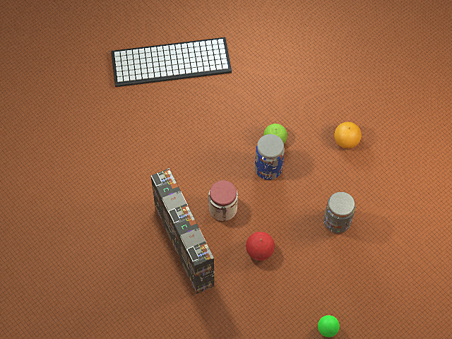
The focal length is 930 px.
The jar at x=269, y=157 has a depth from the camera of 2.55 m.
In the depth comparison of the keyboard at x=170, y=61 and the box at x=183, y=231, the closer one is the box.
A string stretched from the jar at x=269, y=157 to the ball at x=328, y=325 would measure 0.49 m.
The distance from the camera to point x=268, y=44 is 2.90 m.
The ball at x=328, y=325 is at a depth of 2.40 m.
